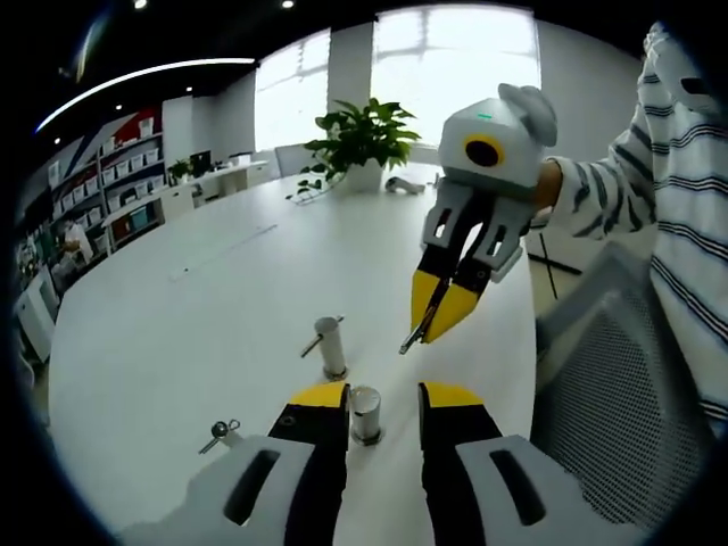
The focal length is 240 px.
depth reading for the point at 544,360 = 25.4 centimetres
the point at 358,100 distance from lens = 217.0 centimetres
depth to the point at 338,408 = 8.3 centimetres
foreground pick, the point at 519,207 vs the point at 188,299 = the point at 519,207
